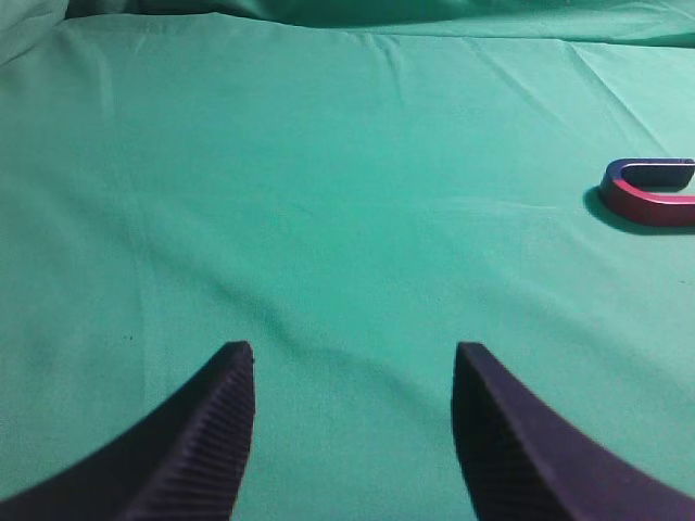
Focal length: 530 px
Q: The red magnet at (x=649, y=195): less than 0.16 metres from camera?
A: no
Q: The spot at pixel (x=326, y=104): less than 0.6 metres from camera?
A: yes
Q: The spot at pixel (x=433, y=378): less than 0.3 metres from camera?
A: yes
